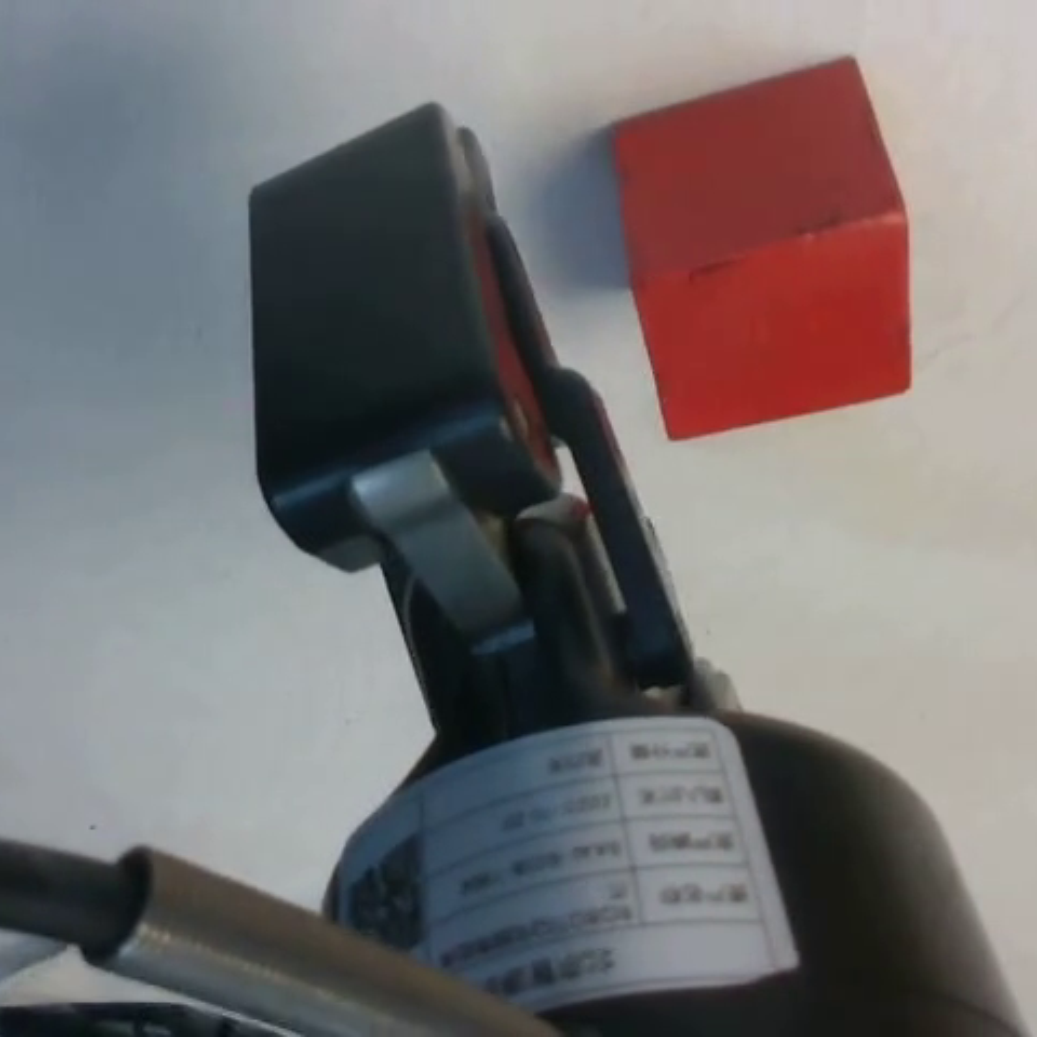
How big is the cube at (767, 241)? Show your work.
True size ≈ 6.9 cm
Edge pixels: (732, 88), (807, 412)
Size in the image = √((807 − 732)² + (412 − 88)²) = 333 px
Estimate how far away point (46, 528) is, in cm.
39.7
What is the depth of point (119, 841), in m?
0.57
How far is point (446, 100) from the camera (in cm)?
27.8
